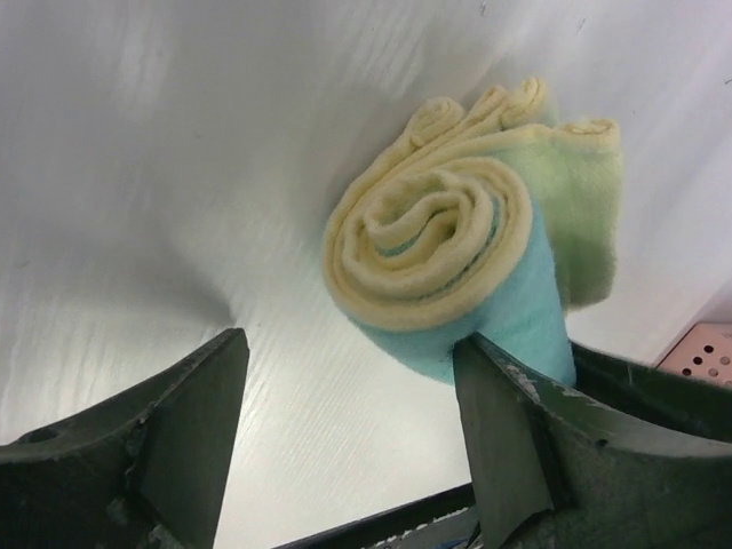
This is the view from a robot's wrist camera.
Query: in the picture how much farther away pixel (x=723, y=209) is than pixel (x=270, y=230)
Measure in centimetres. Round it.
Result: about 19 cm
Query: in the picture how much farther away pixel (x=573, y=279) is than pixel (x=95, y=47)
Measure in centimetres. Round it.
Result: about 8 cm
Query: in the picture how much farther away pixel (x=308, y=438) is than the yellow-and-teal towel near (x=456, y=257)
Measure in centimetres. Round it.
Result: about 10 cm
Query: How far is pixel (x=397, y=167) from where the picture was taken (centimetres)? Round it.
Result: about 14 cm
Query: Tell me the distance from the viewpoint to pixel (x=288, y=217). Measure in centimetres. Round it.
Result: about 14 cm
